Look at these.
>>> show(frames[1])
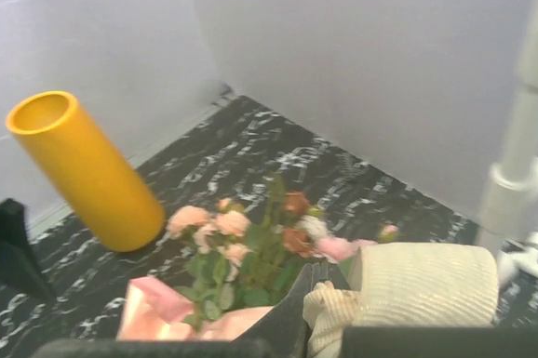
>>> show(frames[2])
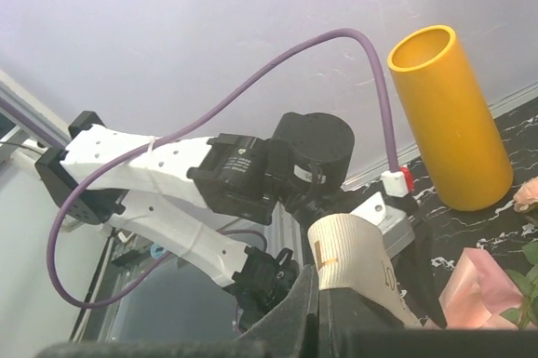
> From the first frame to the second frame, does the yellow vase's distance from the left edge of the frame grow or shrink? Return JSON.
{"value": "grow"}
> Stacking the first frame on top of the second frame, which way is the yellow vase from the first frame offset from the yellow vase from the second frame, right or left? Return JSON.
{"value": "left"}
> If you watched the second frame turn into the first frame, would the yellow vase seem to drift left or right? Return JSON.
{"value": "left"}
